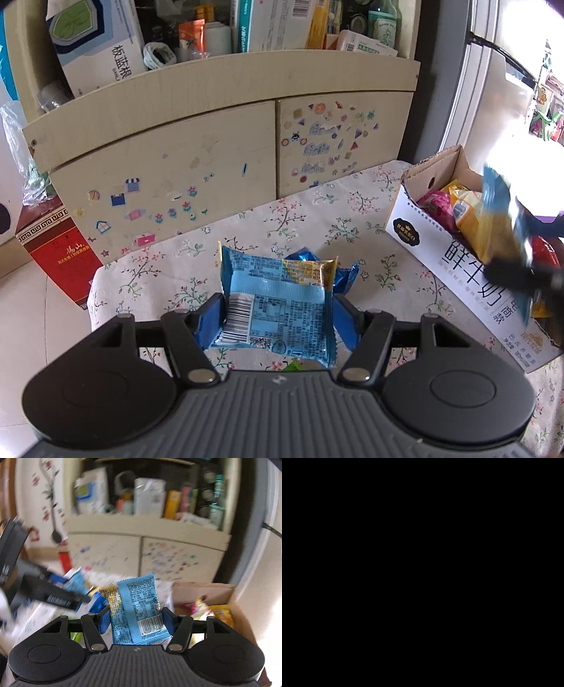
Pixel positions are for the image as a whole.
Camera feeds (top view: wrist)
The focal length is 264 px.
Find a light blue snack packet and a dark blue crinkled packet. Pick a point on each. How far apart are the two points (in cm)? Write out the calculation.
Light blue snack packet: at (277, 300), depth ~ 14.0 cm
Dark blue crinkled packet: at (344, 279), depth ~ 23.6 cm
Offset across the image ~ 6.1 cm
Depth offset = 23.6 - 14.0 = 9.6 cm
Distance = sqrt(offset across the image**2 + depth offset**2) = sqrt(6.1**2 + 9.6**2) = 11.4 cm
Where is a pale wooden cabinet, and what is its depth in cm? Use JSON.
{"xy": [198, 165], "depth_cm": 27.7}
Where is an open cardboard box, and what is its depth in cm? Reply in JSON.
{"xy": [469, 279], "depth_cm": 22.1}
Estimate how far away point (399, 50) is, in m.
0.319
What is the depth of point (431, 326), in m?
0.079
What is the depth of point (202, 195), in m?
0.306
